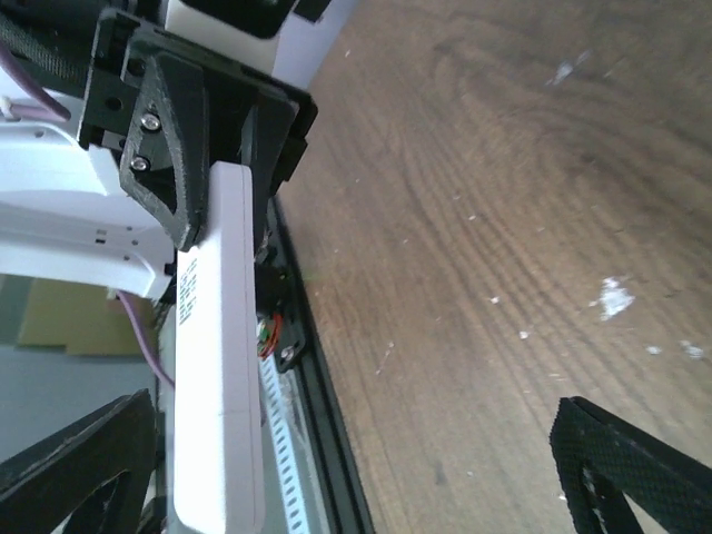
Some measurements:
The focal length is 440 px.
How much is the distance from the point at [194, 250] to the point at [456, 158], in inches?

Somewhere around 10.3 in.

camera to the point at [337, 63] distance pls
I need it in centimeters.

I'd estimate 56.1 cm.

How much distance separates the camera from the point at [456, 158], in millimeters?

Approximately 362 mm.

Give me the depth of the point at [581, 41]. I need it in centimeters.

It's about 29.0 cm away.

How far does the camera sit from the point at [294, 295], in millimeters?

The camera is 520 mm from the point at [294, 295].

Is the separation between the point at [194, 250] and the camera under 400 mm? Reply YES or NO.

YES.

